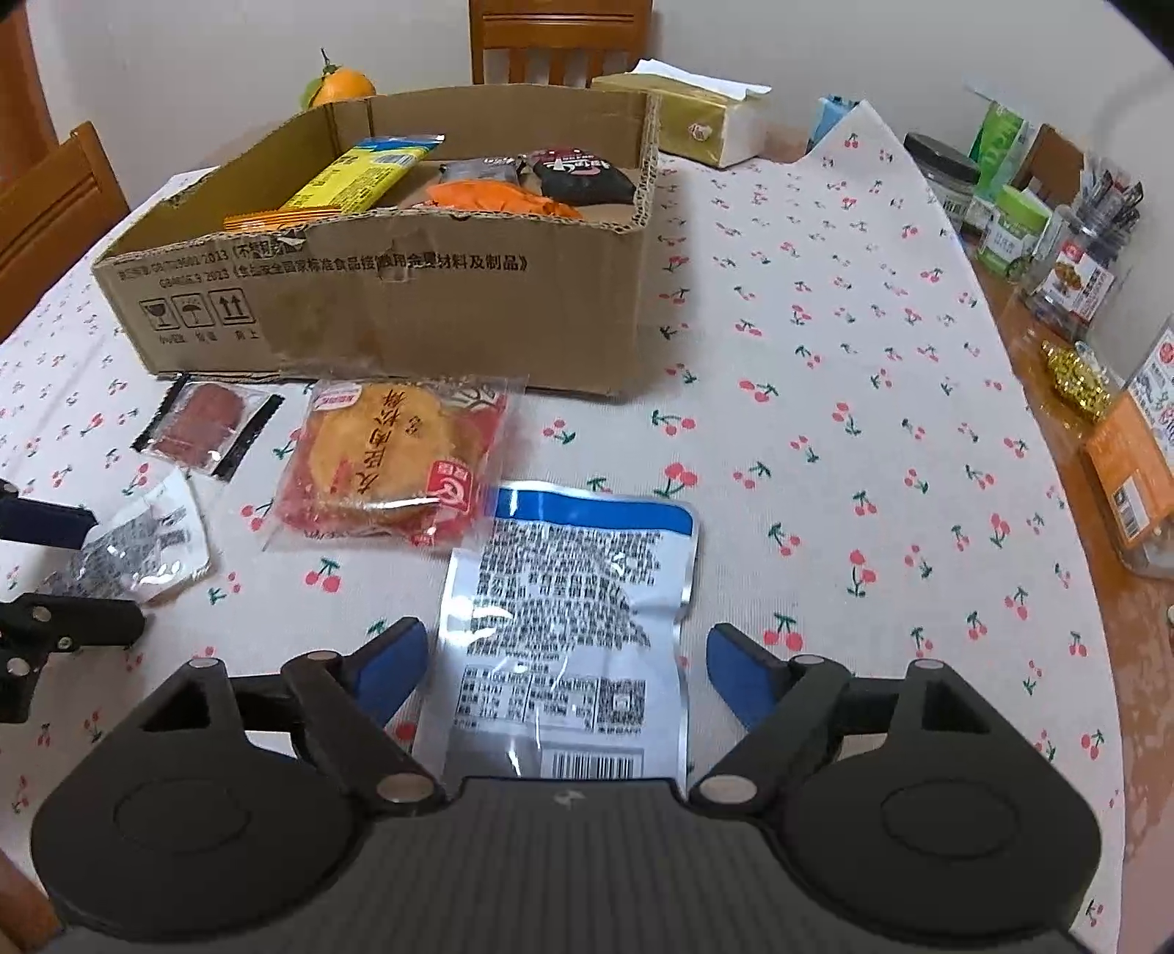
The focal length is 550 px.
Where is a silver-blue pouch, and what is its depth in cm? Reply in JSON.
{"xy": [573, 624], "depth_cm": 15.8}
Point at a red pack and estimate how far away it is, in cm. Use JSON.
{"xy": [388, 461], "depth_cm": 16.5}
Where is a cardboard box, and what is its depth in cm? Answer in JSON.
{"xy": [439, 309], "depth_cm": 18.1}
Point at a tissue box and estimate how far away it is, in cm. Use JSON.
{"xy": [704, 118], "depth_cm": 34.0}
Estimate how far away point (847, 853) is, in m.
0.042
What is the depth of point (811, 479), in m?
0.193
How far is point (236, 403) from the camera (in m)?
0.209
